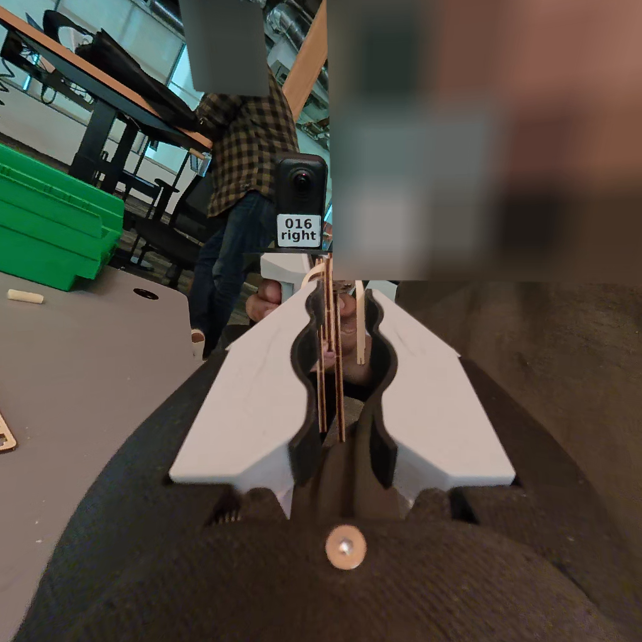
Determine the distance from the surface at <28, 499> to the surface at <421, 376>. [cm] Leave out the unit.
22.2

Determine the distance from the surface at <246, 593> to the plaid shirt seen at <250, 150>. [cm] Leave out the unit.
169.3

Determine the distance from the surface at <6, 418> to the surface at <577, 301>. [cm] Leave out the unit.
37.4

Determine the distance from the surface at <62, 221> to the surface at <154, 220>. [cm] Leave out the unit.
214.8

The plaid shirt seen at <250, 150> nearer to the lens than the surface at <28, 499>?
no

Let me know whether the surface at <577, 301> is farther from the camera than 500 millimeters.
no

